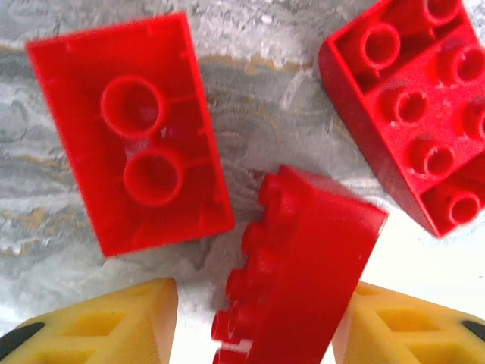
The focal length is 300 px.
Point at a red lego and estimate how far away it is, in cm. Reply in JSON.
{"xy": [122, 85], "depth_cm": 6.5}
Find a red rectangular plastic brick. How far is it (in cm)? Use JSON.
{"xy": [311, 246], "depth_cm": 6.7}
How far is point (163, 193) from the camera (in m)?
0.072
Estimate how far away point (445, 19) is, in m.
0.065
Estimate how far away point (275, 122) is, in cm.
8.9
